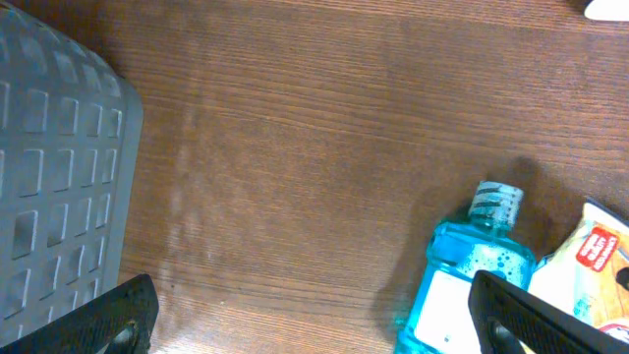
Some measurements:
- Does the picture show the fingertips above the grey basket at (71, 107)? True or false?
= False
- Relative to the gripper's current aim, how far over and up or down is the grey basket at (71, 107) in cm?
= left: 16.4; up: 2.1
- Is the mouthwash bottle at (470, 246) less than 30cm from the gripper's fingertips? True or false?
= True
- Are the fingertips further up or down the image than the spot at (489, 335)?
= Up
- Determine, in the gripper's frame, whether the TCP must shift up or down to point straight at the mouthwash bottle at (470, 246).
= down
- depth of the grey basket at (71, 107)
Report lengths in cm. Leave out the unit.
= 21.3
